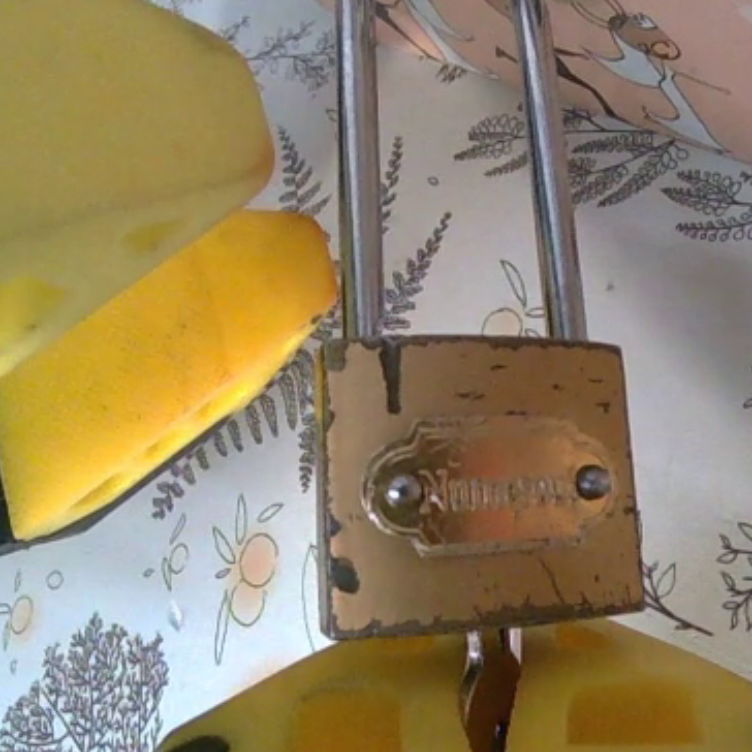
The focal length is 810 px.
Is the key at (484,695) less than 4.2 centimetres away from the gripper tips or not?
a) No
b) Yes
b
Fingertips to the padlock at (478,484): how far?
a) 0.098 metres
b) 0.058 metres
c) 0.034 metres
c
